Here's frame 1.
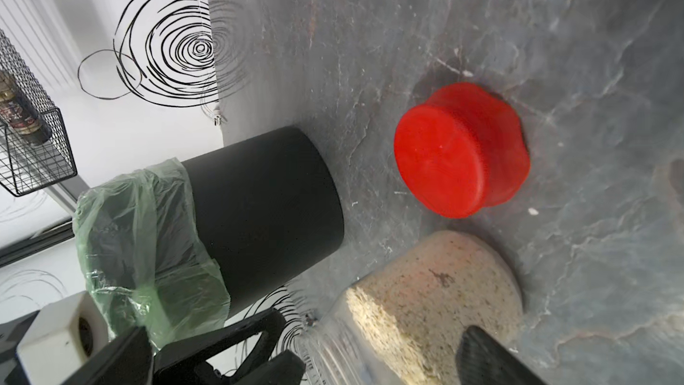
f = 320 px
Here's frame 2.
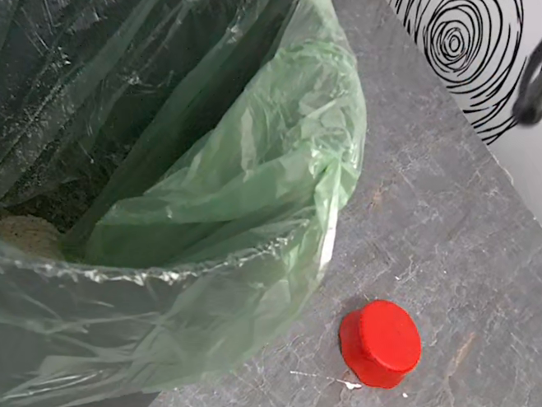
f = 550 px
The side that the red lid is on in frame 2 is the right.
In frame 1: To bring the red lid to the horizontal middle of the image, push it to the left.
